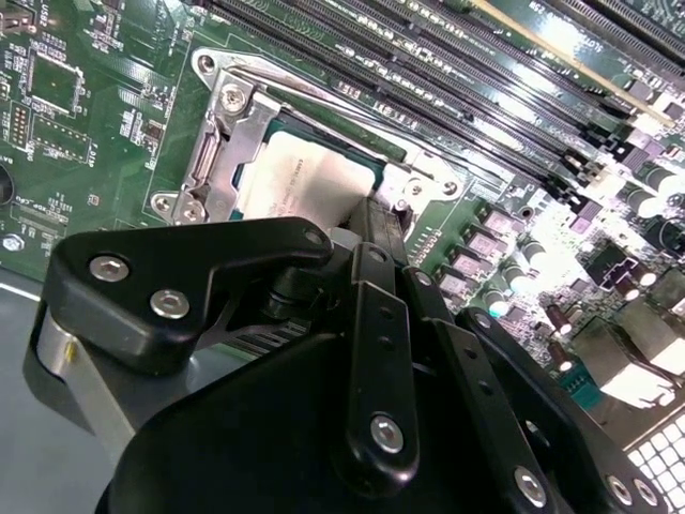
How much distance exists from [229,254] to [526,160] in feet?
0.36

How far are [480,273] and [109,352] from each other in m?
0.14

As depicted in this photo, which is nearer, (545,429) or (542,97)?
(545,429)

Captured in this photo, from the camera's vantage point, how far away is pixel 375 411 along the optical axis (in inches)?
2.67

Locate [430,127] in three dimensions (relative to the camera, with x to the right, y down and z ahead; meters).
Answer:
(0.031, -0.043, 0.146)

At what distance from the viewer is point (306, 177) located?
0.15 metres

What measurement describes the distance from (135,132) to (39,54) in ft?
0.12

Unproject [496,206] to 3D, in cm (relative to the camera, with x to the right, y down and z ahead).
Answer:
(5.9, -1.8, 16.1)

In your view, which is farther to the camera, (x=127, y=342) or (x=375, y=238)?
(x=375, y=238)

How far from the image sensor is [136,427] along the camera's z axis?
6.3 cm

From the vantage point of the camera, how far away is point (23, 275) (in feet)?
0.61

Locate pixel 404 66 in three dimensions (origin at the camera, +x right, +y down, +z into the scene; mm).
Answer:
(20, -60, 136)

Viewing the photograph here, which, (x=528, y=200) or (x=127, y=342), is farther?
(x=528, y=200)

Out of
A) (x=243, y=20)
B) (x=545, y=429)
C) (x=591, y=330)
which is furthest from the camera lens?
(x=591, y=330)

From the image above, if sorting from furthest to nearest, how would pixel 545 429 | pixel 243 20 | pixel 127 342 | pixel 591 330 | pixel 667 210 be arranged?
pixel 591 330 → pixel 667 210 → pixel 243 20 → pixel 545 429 → pixel 127 342

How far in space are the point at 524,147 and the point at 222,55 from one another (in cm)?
10.7

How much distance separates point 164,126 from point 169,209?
0.105 ft

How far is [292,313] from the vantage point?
0.363ft

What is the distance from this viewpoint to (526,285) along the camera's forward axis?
0.554ft

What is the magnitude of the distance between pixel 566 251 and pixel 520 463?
0.12 m

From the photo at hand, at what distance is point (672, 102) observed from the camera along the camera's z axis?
0.14m

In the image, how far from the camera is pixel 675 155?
0.492ft

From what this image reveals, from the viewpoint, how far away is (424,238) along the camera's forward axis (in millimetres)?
170
